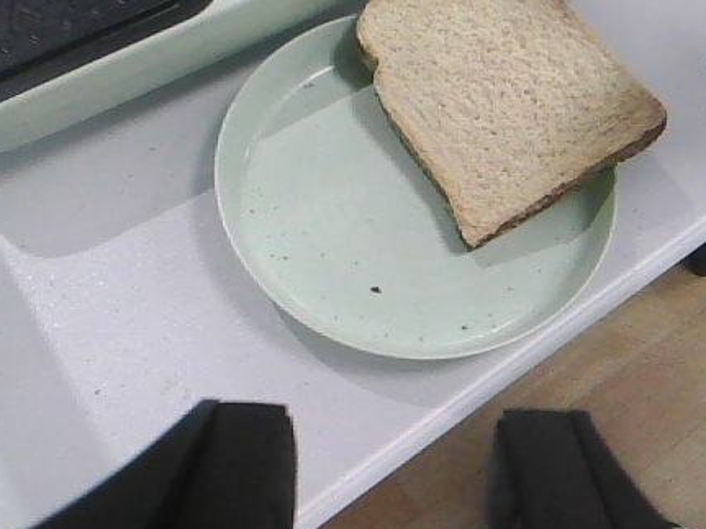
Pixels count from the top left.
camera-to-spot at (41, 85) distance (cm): 32.9
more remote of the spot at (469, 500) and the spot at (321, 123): spot at (469, 500)
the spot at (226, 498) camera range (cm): 9.2
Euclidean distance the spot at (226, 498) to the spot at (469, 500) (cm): 105.9
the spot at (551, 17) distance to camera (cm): 39.5
